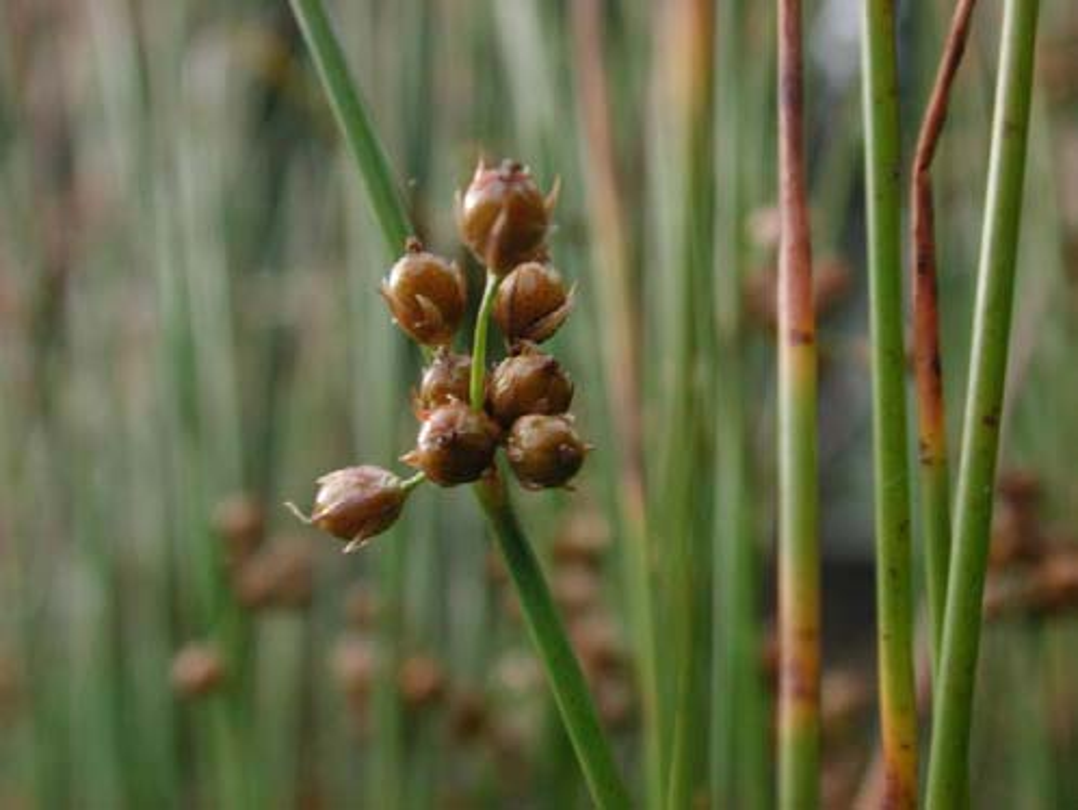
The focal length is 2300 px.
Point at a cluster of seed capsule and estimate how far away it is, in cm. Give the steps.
Position in the image: (453, 382)
Edge pixels: (358, 546), (531, 178)
Size in pixels = √((531 - 358)² + (546 - 178)²) = 407 px
Physical size ≈ 1.4 cm
Distance = focal length · physical size / size in pixels = 2300 · 1.4 / 407 = 7.9 cm
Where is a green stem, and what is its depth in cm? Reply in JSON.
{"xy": [481, 343], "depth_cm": 7.6}
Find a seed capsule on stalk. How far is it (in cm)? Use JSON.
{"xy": [358, 503], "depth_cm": 8.1}
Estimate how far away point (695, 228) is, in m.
0.103
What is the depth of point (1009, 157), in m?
0.077
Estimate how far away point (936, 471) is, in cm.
8.7
